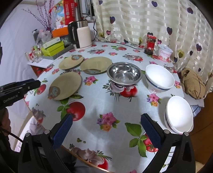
[request] For this image, determine the depth of the shiny stainless steel bowl near (124, 73).
A) 18.1 centimetres B) 57.6 centimetres C) 32.3 centimetres
[reply] C
[request] For this image, determine the depth of pixel (103, 71).
A) 17.9 centimetres B) 34.5 centimetres C) 9.3 centimetres D) 66.7 centimetres
[reply] B
[request] For this image, determine the depth of pixel (119, 95).
A) 26.2 centimetres B) 15.6 centimetres C) 43.8 centimetres
[reply] A
[request] For this image, determine the depth of pixel (64, 38).
A) 59.0 centimetres B) 13.4 centimetres C) 36.0 centimetres D) 22.0 centimetres
[reply] A
[request] For this image, determine the depth of pixel (157, 90).
A) 21.1 centimetres B) 9.9 centimetres
[reply] A
[request] For this image, determine the depth of pixel (94, 52).
A) 49.3 centimetres B) 71.0 centimetres
[reply] A
[request] Work out how far pixel (111, 92) is from the camera's viewpoint.
A) 91.6 centimetres B) 27.3 centimetres C) 40.9 centimetres D) 61.2 centimetres
[reply] B
